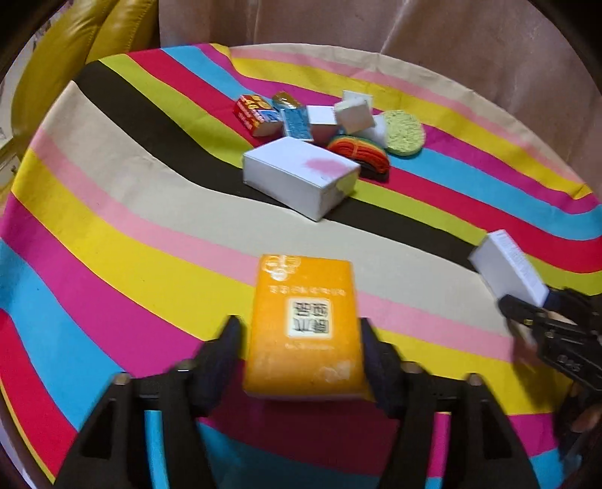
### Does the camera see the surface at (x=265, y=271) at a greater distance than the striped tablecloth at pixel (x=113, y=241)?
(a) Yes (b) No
b

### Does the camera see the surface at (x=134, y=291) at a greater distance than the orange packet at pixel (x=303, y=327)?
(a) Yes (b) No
a

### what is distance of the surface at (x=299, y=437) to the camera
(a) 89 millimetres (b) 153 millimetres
a

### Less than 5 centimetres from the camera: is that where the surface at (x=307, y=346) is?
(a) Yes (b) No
b

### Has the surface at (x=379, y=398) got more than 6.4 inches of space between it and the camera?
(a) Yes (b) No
b

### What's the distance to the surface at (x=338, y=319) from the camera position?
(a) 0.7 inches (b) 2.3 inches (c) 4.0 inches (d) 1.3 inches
c

